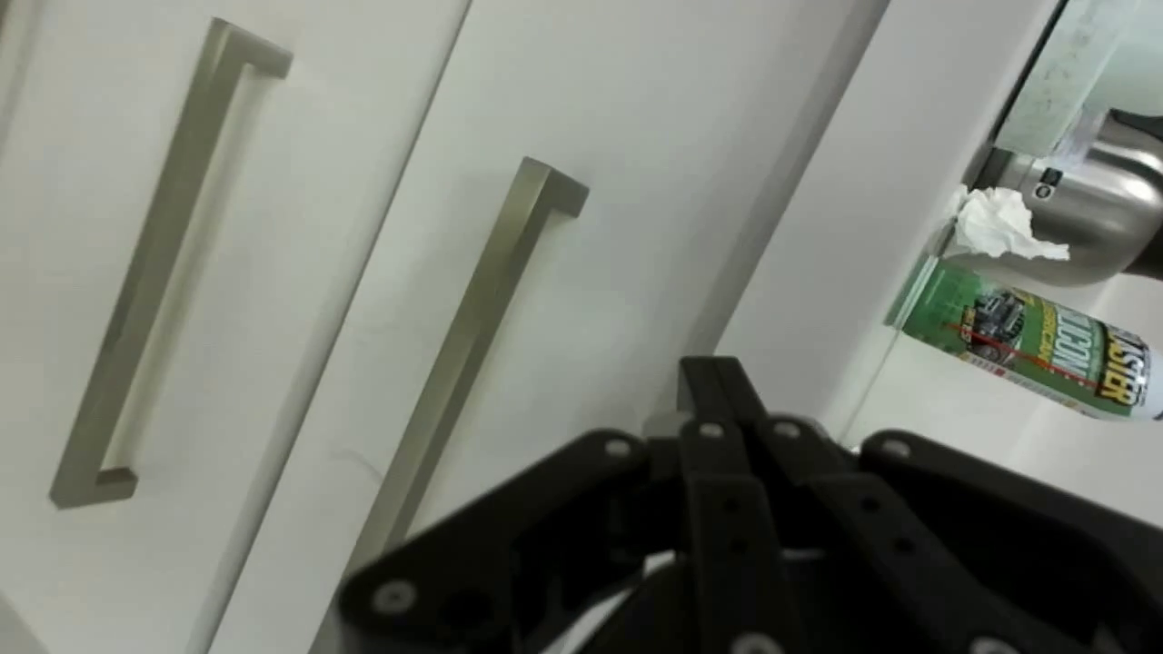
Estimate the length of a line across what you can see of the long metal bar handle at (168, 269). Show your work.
Actual size ≈ 25.3 cm
Edge pixels: (83, 505), (254, 34)
Size in the image = sqrt((254 - 83)^2 + (505 - 34)^2) = 501 px
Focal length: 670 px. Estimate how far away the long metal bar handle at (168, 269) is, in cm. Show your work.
Distance from the camera = focal length * actual size / size in the image = 670 * 25.3 / 501 = 33.8 cm
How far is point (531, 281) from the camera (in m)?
0.264
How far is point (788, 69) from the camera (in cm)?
22.0
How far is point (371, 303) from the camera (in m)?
0.293
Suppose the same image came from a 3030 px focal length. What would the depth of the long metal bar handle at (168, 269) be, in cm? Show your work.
Distance from the camera = focal length * actual size / size in the image = 3030 * 25.3 / 501 = 153.0 cm
